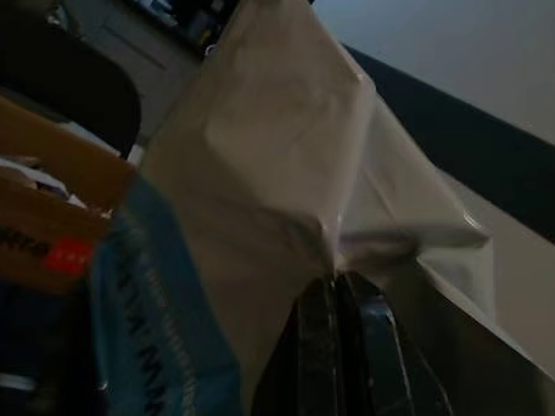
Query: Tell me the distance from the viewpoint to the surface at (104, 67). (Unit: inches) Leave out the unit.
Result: 35.9
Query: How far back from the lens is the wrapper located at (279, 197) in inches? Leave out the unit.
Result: 4.4
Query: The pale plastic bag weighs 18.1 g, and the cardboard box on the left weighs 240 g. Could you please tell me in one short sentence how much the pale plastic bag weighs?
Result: The pale plastic bag weighs 18.1 g.
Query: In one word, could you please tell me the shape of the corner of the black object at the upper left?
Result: Rounded
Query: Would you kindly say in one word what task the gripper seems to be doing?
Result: Grasping
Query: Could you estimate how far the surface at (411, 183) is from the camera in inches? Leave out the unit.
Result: 5.0
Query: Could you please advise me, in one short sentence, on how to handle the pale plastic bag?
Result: Pinch it firmly but gently so that the thin plastic doesn't slip or tear.
